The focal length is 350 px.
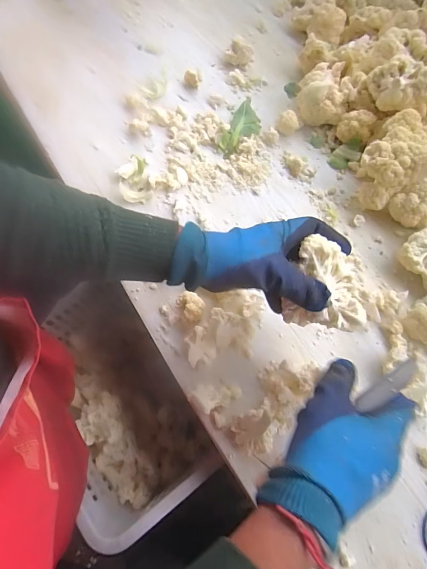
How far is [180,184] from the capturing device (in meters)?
0.60

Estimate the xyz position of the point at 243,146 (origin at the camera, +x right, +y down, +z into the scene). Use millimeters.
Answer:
(54, -254, 632)

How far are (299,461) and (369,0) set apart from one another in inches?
36.81

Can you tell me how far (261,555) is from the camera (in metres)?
0.23

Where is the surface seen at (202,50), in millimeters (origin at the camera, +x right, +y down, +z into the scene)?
(-26, -543, 791)

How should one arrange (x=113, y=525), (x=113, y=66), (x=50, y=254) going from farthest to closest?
1. (x=113, y=66)
2. (x=113, y=525)
3. (x=50, y=254)

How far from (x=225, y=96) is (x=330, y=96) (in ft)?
0.71

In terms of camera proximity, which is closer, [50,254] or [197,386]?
[50,254]

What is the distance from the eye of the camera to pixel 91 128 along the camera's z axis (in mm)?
674

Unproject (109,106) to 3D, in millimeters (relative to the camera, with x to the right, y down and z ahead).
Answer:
(-213, -364, 701)

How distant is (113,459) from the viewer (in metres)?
0.60

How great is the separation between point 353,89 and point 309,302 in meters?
0.47

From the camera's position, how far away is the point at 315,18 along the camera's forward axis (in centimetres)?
72.0

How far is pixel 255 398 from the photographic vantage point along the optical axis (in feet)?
1.47

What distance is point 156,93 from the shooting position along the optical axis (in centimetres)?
70.9

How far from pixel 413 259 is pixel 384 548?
34.9 cm

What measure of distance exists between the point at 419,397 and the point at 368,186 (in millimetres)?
320

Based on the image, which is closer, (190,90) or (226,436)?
(226,436)

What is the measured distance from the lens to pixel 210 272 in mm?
344

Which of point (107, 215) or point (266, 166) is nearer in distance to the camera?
point (107, 215)

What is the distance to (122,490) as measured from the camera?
0.58 metres

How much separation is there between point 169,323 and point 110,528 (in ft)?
0.95

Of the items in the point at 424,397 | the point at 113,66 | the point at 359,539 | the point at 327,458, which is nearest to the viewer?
the point at 327,458
